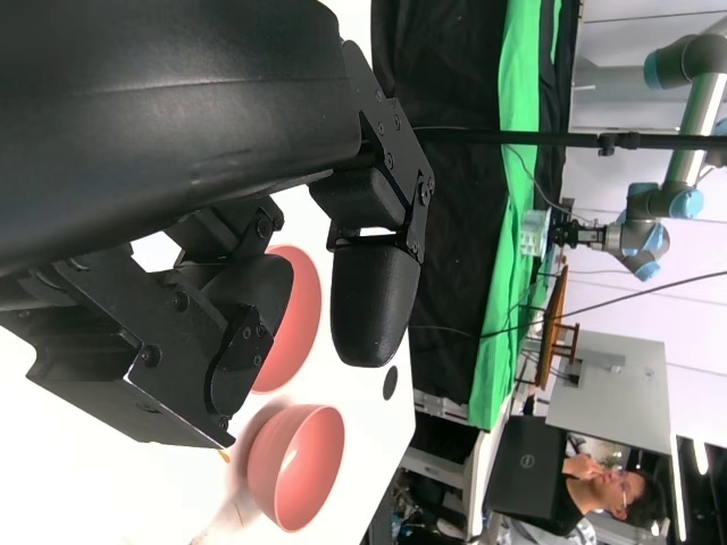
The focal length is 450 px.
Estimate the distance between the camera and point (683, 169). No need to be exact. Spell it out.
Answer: one thousand one hundred thirteen millimetres
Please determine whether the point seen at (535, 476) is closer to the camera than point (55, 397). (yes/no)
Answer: no
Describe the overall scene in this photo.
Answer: A black robotic gripper hangs over a white table holding pink bowls, and the view appears turned on its side. In the background there is another table covered in black and green cloth, with a robot arm that has blue joint caps. A person wearing glasses sits near a dark laptop or screen.
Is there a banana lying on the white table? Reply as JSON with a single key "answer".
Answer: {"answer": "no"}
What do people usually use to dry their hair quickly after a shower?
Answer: A hair dryer
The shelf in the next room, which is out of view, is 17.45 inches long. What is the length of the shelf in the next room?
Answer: 17.45 inches
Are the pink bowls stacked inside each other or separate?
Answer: Separate
